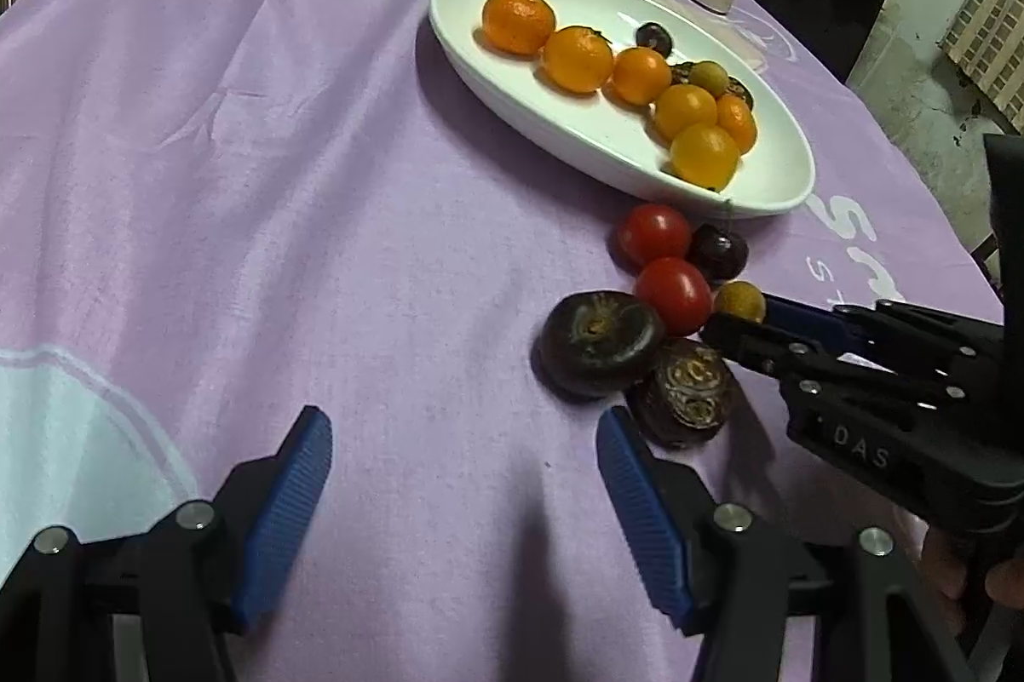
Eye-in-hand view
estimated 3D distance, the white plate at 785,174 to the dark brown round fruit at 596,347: 208 mm.
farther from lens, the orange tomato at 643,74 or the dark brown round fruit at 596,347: The orange tomato.
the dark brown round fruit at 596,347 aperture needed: 38 mm.
